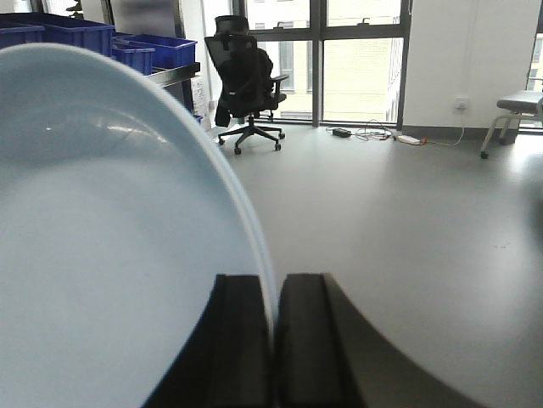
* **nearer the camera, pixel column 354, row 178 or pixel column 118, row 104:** pixel column 118, row 104
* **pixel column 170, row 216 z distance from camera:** 5.9 inches
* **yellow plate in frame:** no
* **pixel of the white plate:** column 103, row 256
